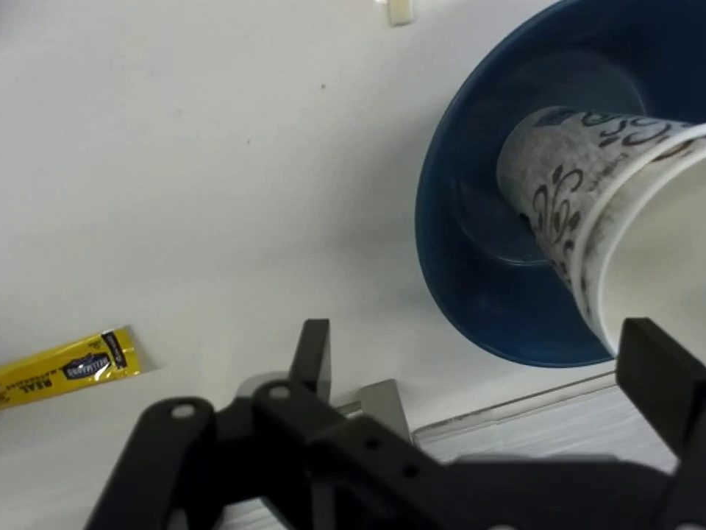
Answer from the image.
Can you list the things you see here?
Blue bowl, paper cups, yellow condiment packet, black gripper
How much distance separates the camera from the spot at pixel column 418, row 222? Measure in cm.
22.7 centimetres.
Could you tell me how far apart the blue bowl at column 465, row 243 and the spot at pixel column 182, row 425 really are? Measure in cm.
21.5 centimetres.
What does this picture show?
A black gripper is over a white surface with a blue bowl holding patterned paper cups and a yellow packet off to the left.
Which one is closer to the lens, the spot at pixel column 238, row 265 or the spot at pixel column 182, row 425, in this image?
The spot at pixel column 182, row 425.
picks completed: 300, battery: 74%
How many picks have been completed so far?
300 picks have been completed.
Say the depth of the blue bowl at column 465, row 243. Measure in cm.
29.2 centimetres.
